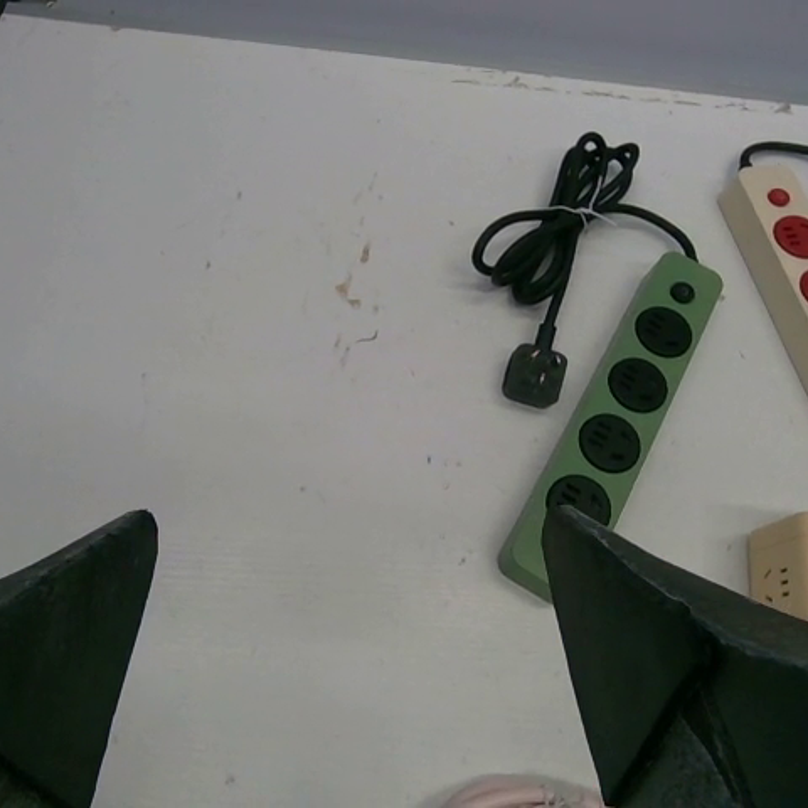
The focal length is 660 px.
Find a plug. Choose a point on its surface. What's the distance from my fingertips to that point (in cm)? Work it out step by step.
Where the fingertips would meet: pixel (351, 518), depth ≈ 14.8 cm
Plug: pixel (536, 371), depth ≈ 40.1 cm
Ahead = object depth - fingertip depth = 40.1 - 14.8 = 25.3 cm
Right of the fingertips ≈ 9.9 cm
Down from the fingertips ≈ -4.8 cm
Straight-line distance = sqrt(ahead^2 + right^2 + down^2) = sqrt(25.3^2 + 9.9^2 + (-4.8)^2) = 27.6 cm
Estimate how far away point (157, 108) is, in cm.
49.6
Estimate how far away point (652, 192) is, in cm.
49.9
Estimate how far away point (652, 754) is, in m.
0.09
